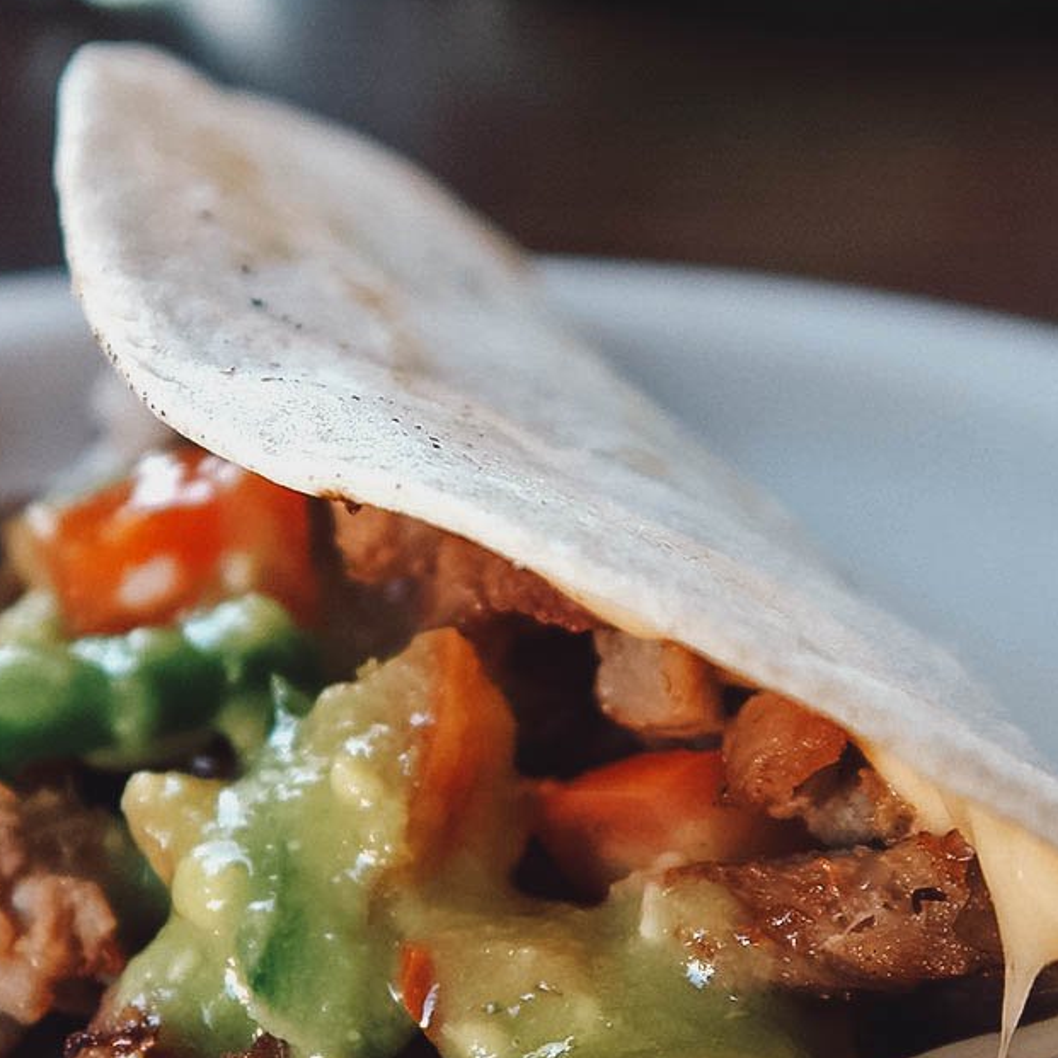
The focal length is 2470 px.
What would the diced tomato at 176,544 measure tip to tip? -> 21 mm
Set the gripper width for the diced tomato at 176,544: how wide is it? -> 13 mm
